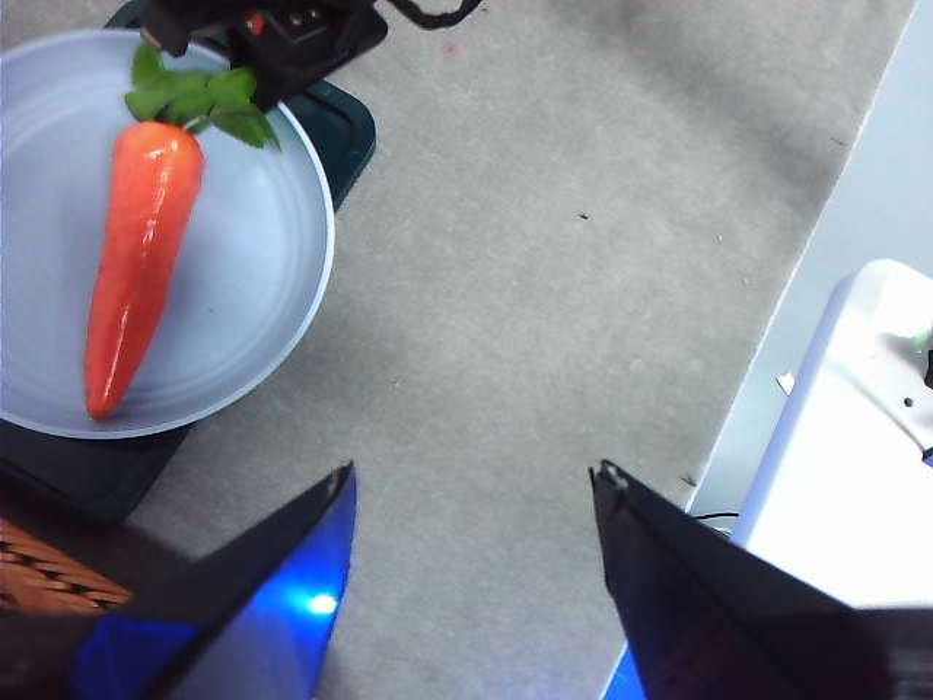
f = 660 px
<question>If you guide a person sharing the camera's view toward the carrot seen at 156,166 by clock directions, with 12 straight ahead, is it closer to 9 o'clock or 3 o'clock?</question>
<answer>9 o'clock</answer>
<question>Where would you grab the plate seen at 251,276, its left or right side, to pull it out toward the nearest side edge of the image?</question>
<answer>left</answer>
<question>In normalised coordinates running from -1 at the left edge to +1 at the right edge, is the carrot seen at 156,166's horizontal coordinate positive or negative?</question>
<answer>negative</answer>
